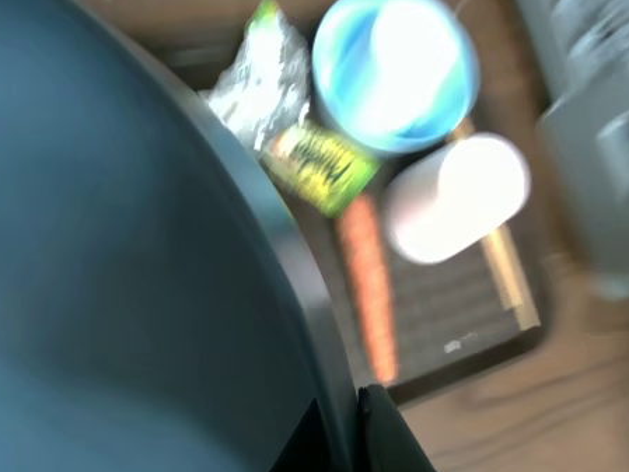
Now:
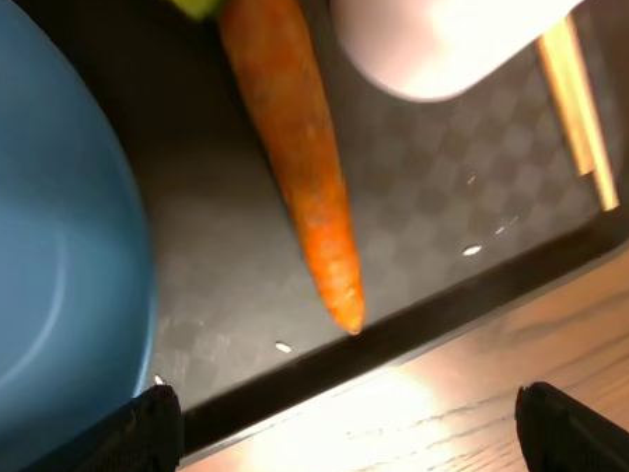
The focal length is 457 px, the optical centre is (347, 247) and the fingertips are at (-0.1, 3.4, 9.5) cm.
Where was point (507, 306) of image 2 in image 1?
[470, 378]
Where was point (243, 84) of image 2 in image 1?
[343, 248]
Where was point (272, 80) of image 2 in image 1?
[359, 246]
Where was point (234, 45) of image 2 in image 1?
[341, 230]
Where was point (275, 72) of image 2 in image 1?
[361, 243]
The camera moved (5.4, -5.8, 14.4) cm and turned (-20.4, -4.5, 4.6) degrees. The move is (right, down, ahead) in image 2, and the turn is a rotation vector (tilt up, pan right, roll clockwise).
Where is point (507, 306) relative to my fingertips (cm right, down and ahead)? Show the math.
In image 1: (470, 378)
Lens distortion: small
With the camera's turn undone = (470, 378) rotated by (20.4, 4.5, -4.6) degrees = (509, 201)
Parallax in y = 201 - 306 = -105 px
Pixels from centre = 201 - 247 = -46 px
Depth = (focal length * move down - pixels from centre * move ahead) / parallax = (457 * (-5.8) - (-46) * 14.4) / (-105) = (-2650.6 - (-662.4)) / (-105) = -1988.2 / (-105) = 18.9 cm
Right of the camera = (x - centre x) * depth / focal length = (507 - 347) * 18.9 / 457 = 6.6 cm
Down from the camera = (y - centre y) * depth / focal length = (306 - 247) * 18.9 / 457 = 2.4 cm
Offset = (right, down, depth) - fingertips = (6.6, 2.4, 18.9) - (-0.1, 3.4, 9.5) = (6.7, -1.0, 9.4) cm
If I closed now, would that point be between the fingertips? no
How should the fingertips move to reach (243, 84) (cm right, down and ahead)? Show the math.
In image 1: (343, 248)
Lens distortion: small
With the camera's turn undone = (343, 248) rotated by (20.4, 4.5, -4.6) degrees = (373, 77)
Parallax in x = 373 - 243 = 130 px
Pixels from centre = 373 - 347 = 26 px
Depth = (focal length * move right - pixels from centre * move ahead) / parallax = (457 * 5.4 - 26 * 14.4) / 130 = (2467.8 - 374.4) / 130 = 2093.4 / 130 = 16.1 cm
Right of the camera = (x - centre x) * depth / focal length = (243 - 347) * 16.1 / 457 = -3.7 cm
Down from the camera = (y - centre y) * depth / focal length = (84 - 247) * 16.1 / 457 = -5.7 cm
Offset = (right, down, depth) - fingertips = (-3.7, -5.7, 16.1) - (-0.1, 3.4, 9.5) = (-3.6, -9.1, 6.6) cm
If I closed now, would that point be between the fingertips? no
